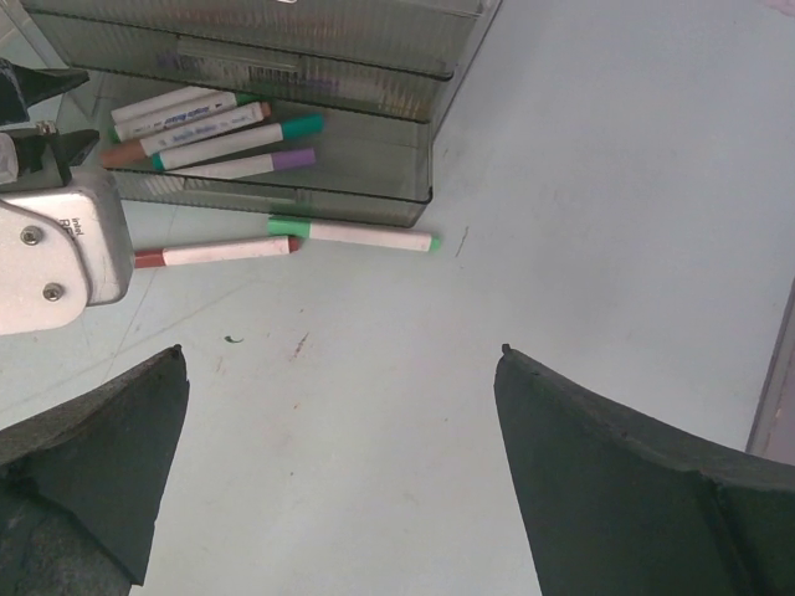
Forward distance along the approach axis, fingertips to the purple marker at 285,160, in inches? That'd be 9.1in.
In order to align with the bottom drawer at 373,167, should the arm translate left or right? Confirmed: right.
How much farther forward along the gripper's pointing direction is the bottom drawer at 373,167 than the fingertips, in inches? 9.6in along the approach axis.
